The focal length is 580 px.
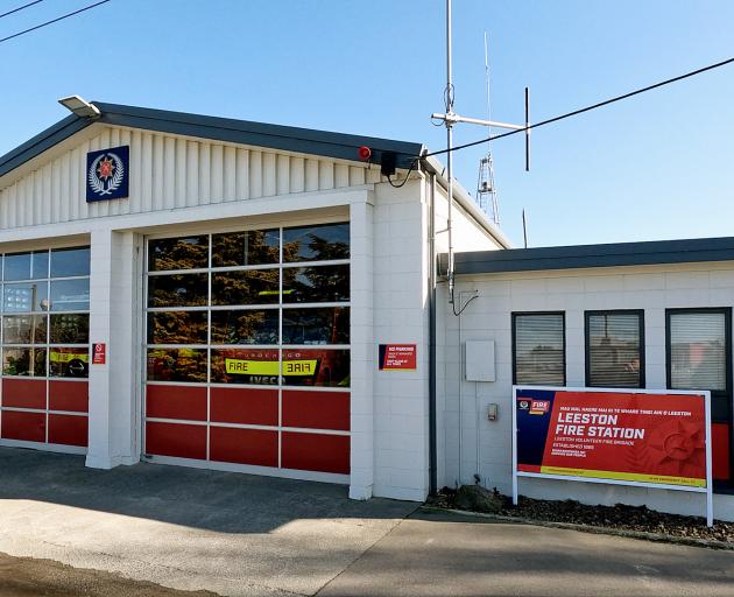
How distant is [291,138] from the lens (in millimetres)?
8062

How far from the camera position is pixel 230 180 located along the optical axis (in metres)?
8.76

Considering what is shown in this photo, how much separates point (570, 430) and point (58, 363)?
29.3 feet

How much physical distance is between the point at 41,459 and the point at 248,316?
4548 millimetres

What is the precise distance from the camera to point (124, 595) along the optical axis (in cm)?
484

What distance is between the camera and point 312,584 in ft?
16.5

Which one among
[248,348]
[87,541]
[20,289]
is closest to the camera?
[87,541]

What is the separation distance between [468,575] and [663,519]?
2.85 m

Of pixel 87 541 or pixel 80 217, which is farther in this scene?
pixel 80 217

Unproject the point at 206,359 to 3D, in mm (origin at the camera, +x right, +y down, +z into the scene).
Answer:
(-2546, 972, 9266)

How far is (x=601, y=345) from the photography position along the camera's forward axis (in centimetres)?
745

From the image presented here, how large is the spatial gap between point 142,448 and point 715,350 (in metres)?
8.52

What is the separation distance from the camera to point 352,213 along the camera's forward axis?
7.78 meters

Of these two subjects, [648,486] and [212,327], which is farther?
[212,327]

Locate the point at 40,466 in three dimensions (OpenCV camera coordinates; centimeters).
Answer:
(-528, 272, 942)

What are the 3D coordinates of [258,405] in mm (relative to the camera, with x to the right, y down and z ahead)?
(-1641, 1605, 8781)

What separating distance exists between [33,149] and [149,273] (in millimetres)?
3135

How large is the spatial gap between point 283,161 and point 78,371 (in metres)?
5.56

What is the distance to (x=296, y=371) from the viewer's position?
852 cm

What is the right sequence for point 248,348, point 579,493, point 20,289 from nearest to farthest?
point 579,493 < point 248,348 < point 20,289

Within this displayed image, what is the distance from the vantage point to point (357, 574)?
523cm

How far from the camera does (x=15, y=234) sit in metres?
10.6
